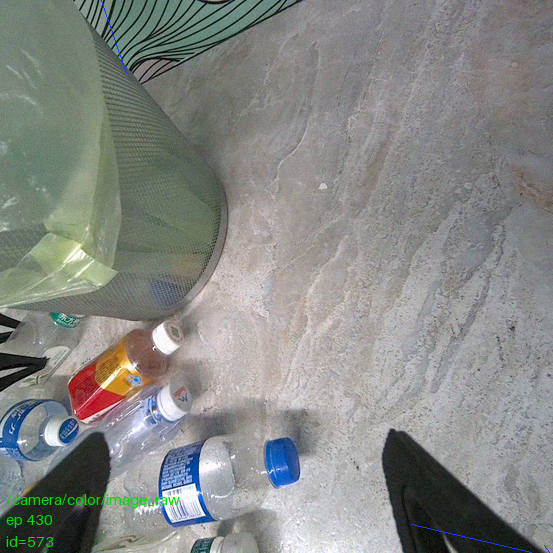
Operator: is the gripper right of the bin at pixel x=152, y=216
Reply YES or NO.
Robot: YES
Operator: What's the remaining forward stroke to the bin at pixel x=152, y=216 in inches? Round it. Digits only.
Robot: 7
